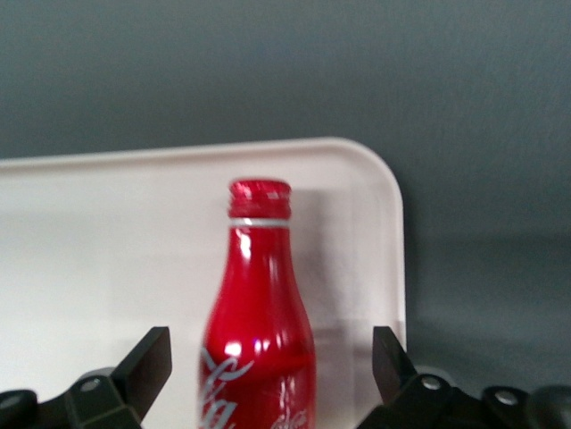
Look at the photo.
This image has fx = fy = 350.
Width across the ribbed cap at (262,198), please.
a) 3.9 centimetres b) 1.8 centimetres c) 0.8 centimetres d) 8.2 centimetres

b)

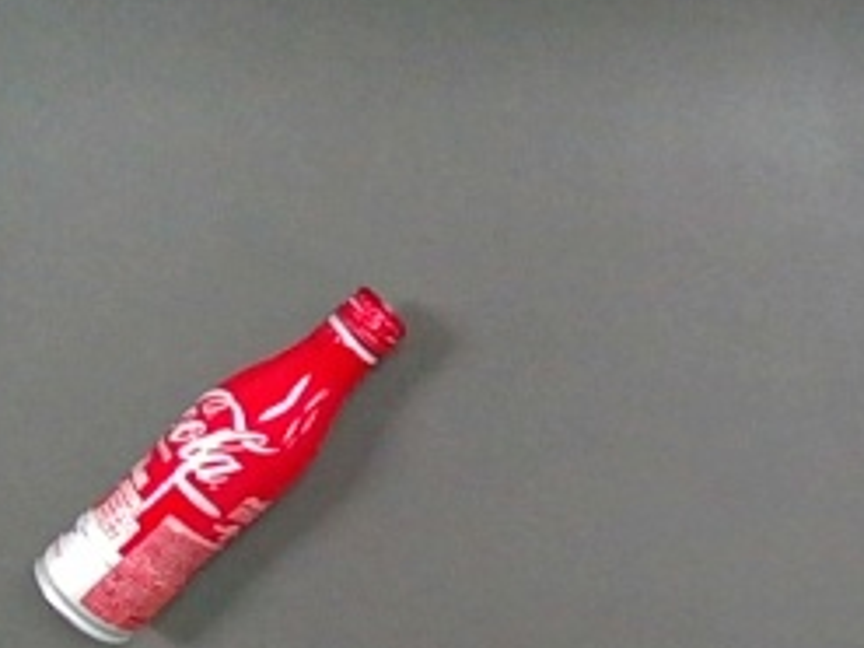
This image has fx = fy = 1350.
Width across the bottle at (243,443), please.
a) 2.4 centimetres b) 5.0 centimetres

b)

